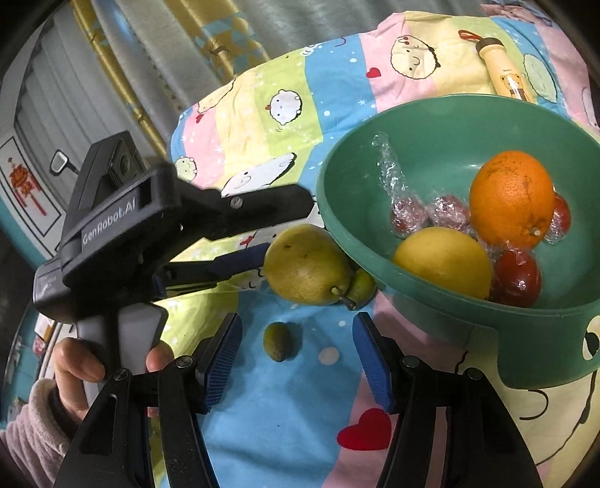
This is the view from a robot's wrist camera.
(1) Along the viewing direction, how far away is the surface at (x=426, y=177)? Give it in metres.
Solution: 0.175 m.
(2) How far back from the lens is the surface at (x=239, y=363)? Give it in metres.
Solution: 0.156 m.
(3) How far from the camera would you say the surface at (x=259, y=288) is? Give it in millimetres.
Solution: 201 mm.
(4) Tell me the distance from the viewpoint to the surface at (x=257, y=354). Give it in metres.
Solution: 0.155 m.
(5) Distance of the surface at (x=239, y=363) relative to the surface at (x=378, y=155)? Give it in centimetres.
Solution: 19.1 cm.
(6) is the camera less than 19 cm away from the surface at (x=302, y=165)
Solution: No.
